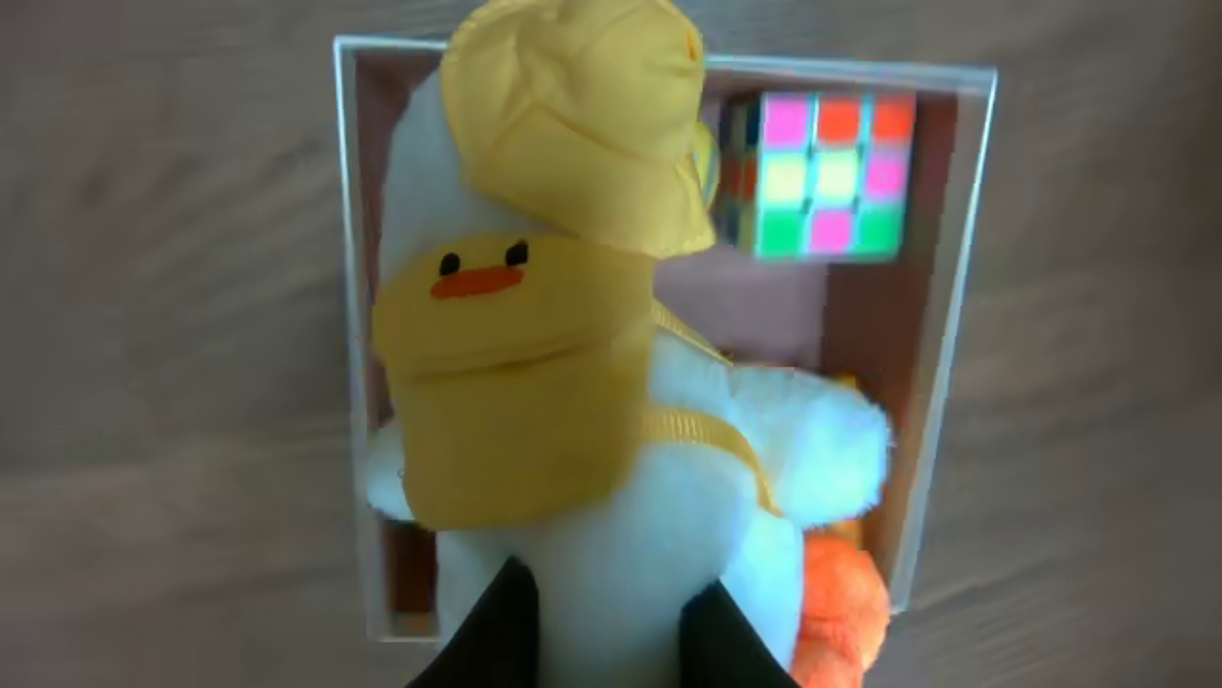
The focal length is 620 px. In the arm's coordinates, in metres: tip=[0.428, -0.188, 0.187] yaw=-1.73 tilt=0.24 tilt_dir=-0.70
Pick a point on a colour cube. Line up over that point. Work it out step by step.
Colour cube: at (816, 146)
Spot straight below the gripper: (607, 565)
Error right in the picture ≈ 0.086 m
Error up in the picture ≈ 0.071 m
Picture right, in the arm's axes = (cos(yaw), sin(yaw)) = (cos(-1.73), sin(-1.73)) = (-0.159, -0.987)
Picture up, in the arm's axes = (-sin(yaw), cos(yaw)) = (0.987, -0.159)
Move = error right × picture right + error up × picture up = 0.086 × (-0.159, -0.987) + 0.071 × (0.987, -0.159) = (0.056, -0.096) m
New position = tip + move = (0.428, -0.188) + (0.056, -0.096) = (0.484, -0.284) m
Distance to move = √(0.056² + (-0.096)²) = 0.111 m
Lined up before the move (within 0.02 m)? 0.111 ≥ 0.02, so no
